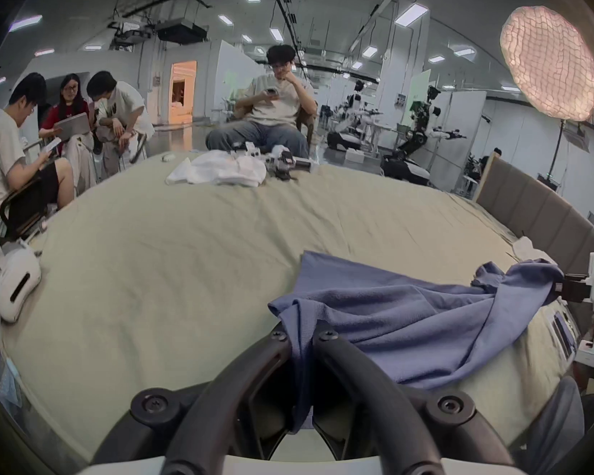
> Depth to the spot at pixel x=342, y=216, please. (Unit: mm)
536mm.
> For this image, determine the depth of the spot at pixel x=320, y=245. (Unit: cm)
41.8cm.
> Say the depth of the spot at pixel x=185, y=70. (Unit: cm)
462.5cm.
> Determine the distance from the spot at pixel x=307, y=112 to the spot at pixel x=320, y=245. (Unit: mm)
1310mm.
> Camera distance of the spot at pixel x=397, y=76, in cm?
400.3cm.
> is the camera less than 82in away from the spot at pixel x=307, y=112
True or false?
True.
